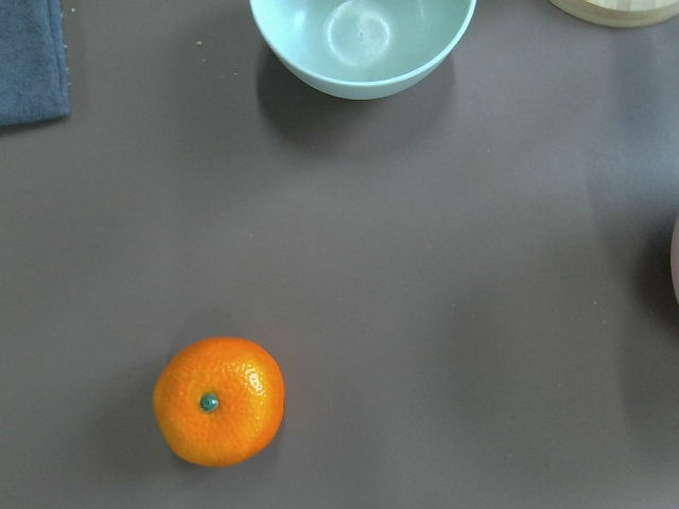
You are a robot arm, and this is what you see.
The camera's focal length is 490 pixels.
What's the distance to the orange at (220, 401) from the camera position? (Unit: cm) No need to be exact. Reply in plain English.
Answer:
The depth of the orange at (220, 401) is 26 cm.
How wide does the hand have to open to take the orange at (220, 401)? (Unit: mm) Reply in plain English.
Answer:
A gripper closing on the orange at (220, 401) needs an opening of about 71 mm.
